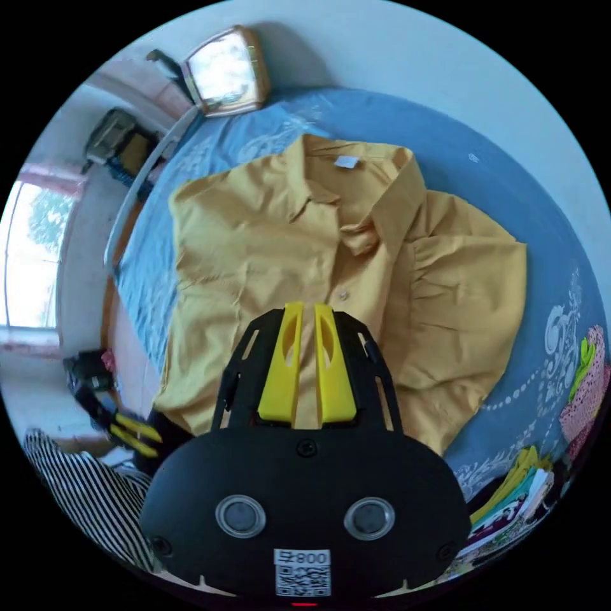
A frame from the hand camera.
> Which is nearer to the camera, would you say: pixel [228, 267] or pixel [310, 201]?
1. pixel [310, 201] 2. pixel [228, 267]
1
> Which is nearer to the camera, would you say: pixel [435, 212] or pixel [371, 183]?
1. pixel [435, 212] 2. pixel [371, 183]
1
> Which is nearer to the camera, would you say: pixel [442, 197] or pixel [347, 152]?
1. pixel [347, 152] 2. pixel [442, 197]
2
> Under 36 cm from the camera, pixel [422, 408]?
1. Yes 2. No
1
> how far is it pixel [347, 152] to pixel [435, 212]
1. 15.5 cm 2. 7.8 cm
1
